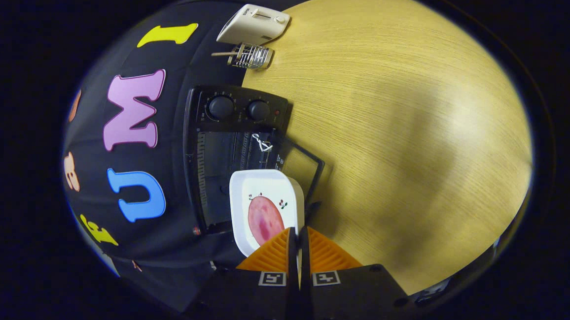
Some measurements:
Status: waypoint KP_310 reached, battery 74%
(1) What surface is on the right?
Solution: It's a light wood-grain tabletop.
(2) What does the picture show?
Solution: A gripper with orange fingers holds a white dish with a pinkish-red oval on it by a small black oven, with colourful letters on black cloth nearby.
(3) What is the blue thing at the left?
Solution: It's a blue letter U.
(4) farther from camera: the surface at (250, 64) or the surface at (411, 63)?
Solution: The surface at (250, 64).
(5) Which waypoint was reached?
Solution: KP_310
